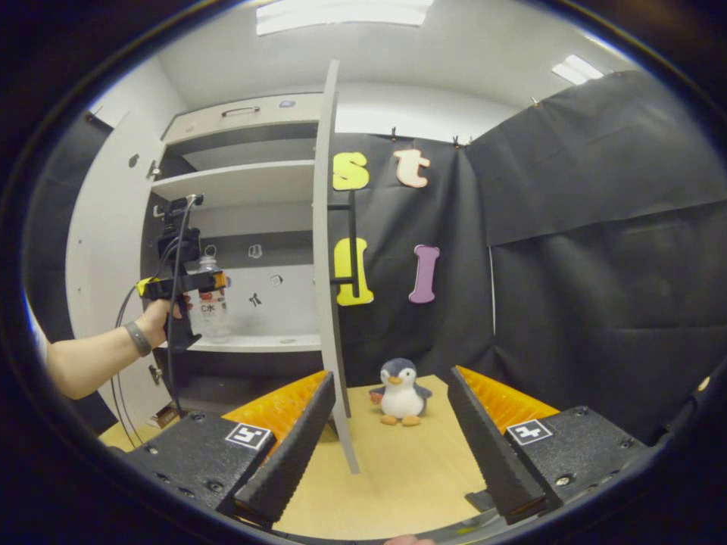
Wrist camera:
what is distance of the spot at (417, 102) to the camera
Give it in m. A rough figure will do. Roughly 1.25 m
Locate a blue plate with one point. I can't find the blue plate in this picture.
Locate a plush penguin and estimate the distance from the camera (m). (399, 391), 0.65 m
